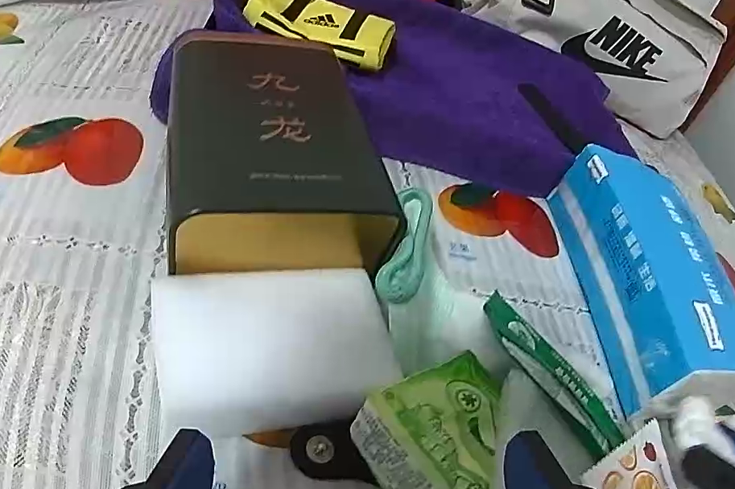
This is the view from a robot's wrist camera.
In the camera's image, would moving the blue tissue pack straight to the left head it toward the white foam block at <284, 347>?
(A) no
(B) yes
B
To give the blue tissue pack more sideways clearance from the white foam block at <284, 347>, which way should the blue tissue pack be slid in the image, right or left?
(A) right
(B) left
A
